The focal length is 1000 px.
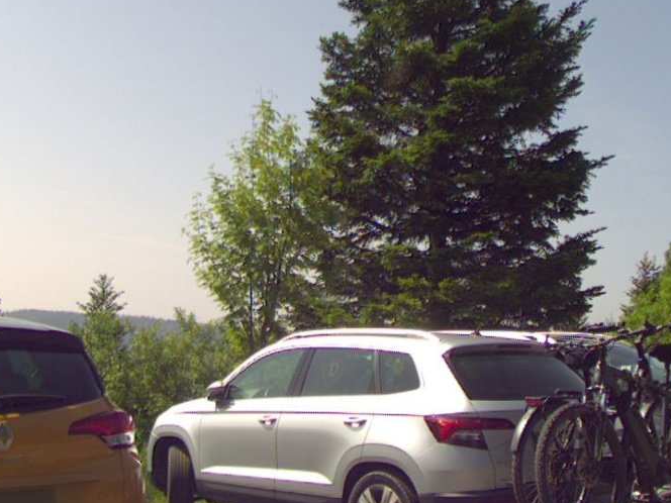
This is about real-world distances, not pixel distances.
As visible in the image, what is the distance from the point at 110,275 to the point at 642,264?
23884mm

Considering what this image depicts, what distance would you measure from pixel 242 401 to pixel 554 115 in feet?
45.0

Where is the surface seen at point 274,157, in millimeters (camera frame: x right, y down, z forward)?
(-784, -1132, 12696)

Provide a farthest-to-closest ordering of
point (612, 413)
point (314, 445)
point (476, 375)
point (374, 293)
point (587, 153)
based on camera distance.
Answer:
1. point (587, 153)
2. point (374, 293)
3. point (314, 445)
4. point (476, 375)
5. point (612, 413)

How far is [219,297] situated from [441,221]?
672 cm

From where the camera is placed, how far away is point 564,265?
1740 centimetres

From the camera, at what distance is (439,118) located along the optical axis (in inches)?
681

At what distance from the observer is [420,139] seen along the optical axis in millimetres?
17110

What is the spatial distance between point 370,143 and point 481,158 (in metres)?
1.90

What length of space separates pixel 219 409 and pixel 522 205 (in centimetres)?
1122

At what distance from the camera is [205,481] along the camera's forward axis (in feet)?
26.6

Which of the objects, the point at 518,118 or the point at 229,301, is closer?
the point at 229,301

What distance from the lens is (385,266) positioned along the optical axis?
18100mm

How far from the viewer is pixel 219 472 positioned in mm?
7950

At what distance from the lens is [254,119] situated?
12.1 metres

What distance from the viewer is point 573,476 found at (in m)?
5.79

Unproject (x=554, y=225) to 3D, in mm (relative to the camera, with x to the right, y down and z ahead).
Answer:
(3996, -443, 19311)

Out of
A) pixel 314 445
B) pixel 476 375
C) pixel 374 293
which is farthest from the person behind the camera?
pixel 374 293

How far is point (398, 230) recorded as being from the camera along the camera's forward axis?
18039mm

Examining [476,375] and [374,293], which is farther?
[374,293]

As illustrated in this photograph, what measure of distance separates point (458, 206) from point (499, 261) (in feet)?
6.39

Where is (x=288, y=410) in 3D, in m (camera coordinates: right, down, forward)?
(-0.35, 1.13, 7.34)

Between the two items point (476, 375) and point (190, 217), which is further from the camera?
point (190, 217)
